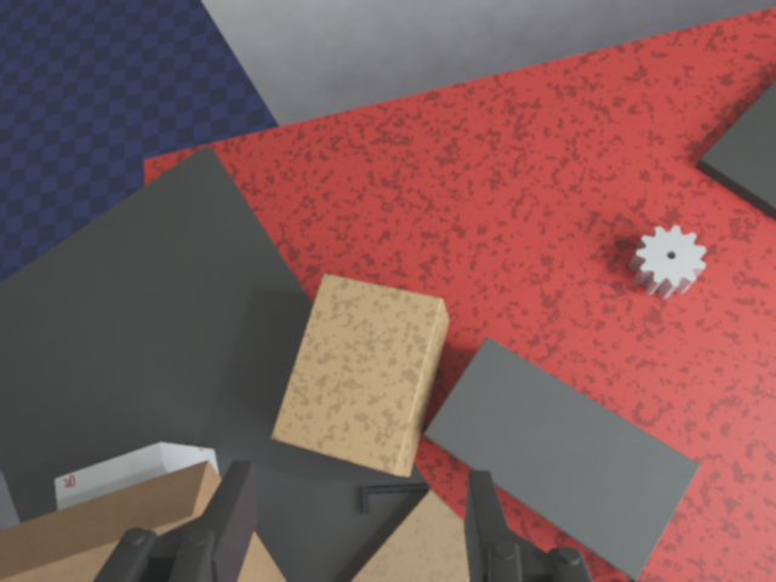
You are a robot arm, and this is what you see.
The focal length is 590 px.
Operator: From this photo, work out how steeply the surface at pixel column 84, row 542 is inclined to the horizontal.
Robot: About 44°.
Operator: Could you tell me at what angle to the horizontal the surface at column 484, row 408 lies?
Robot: About 0°.
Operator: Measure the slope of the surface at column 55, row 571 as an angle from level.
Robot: About 45°.
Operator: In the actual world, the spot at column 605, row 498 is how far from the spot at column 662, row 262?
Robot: About 14 centimeters.
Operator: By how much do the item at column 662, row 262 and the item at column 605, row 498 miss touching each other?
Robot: About 8 centimeters.
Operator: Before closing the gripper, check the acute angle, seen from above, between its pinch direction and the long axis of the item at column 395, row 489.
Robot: About 5°.
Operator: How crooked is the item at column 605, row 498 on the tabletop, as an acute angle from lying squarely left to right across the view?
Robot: About 35°.
